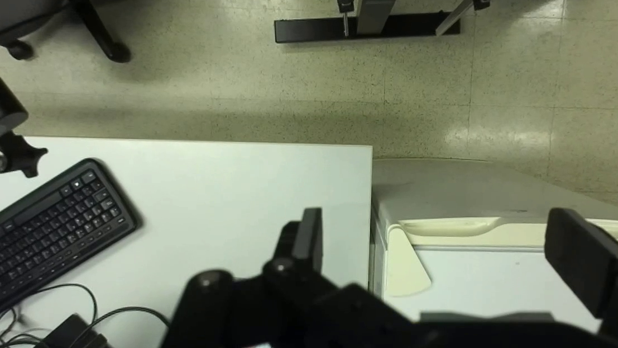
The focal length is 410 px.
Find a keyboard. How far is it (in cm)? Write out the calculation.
Location: (73, 218)
Opposite edges: (26, 196), (71, 268)
Size in pixels = sqrt((71 - 26)**2 + (268 - 196)**2) = 85 px
True size ~ 16.7 cm
Distance from the camera = focal length * true size / size in pixels = 410 * 16.7 / 85 = 80.6 cm
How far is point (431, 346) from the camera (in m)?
0.078
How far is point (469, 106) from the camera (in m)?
1.527
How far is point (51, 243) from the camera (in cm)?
82.6
